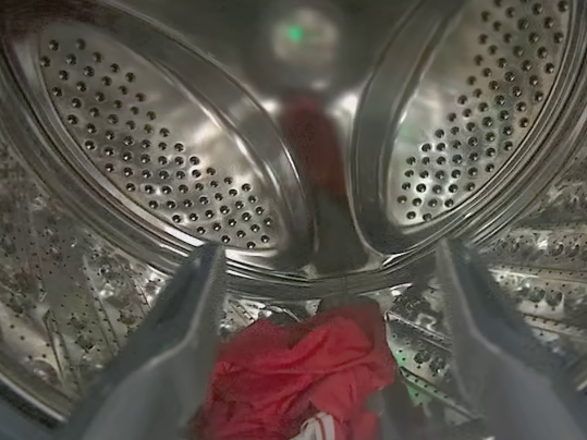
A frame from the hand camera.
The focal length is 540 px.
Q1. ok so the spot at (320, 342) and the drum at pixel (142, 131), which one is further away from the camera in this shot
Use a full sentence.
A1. Of the spot at (320, 342) and the drum at pixel (142, 131), the more remote from the camera is the drum at pixel (142, 131).

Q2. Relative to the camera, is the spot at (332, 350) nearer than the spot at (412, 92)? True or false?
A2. true

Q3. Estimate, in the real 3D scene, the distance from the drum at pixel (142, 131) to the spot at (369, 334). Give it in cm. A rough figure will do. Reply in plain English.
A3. Straight-line distance, the drum at pixel (142, 131) to the spot at (369, 334): 28 cm.

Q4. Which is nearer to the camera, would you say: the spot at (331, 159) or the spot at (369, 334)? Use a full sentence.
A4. The nearer to the camera, of the spot at (331, 159) and the spot at (369, 334), is the spot at (369, 334).

